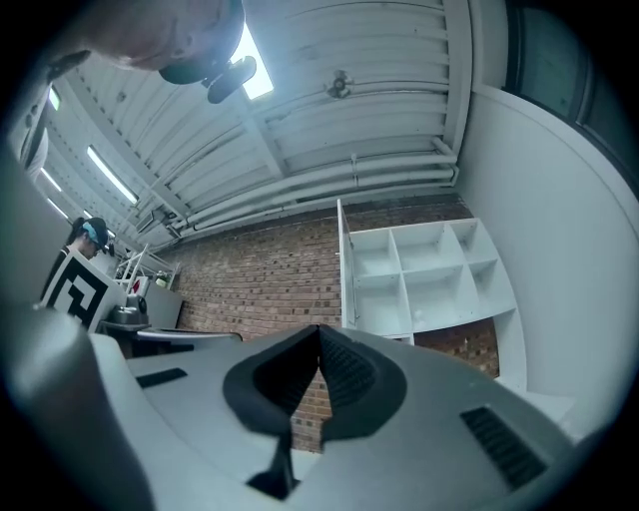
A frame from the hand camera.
<question>Which is farther away in this picture, point 344,247 or point 394,179?</question>
<answer>point 394,179</answer>
<question>Compute the norm of the vector from point 361,129 to point 394,179. Give it in centimeters. No need to be exact. Just the number.</question>
<answer>60</answer>
<question>i need the depth for point 361,129
Give it in centimeters. No need to be exact. Just the number.</question>
<answer>119</answer>
<question>Depth estimate for point 338,167, please. Give it in centimeters. No need to be exact. Just the number.</question>
<answer>120</answer>
